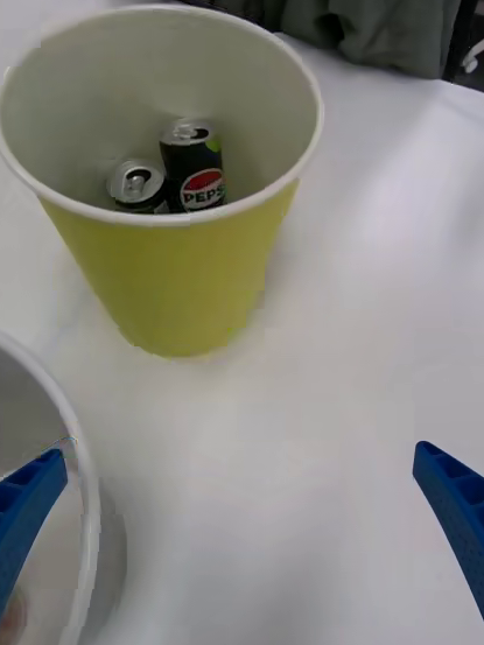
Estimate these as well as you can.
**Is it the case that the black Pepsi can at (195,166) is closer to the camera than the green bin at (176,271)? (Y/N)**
N.

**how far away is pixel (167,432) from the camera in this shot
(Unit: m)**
Estimated at 0.417 m.

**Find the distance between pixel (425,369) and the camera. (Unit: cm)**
Estimated at 46.3 cm.

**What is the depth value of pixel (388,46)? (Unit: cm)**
Looks like 63.6 cm.

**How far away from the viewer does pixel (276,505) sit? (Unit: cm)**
About 39.1 cm.

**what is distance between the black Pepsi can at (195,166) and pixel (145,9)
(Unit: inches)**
Best guess: 4.3 in.

